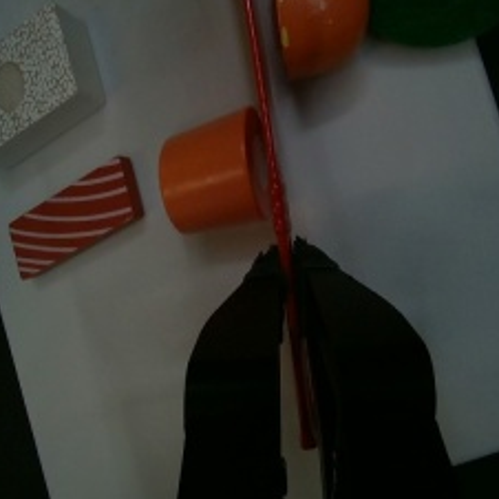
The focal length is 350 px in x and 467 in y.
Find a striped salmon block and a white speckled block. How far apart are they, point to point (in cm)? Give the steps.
Striped salmon block: at (104, 199), depth ≈ 17.1 cm
White speckled block: at (45, 78), depth ≈ 16.8 cm
Gap across the image ≈ 5.3 cm
Depth gap = 17.1 − 16.8 = 0.3 cm
Straight-line distance = √(gap across the image² + depth gap²) = √(5.3² + 0.3²) = 5.3 cm
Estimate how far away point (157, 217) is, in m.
0.176
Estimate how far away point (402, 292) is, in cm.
15.2
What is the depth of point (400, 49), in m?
0.152
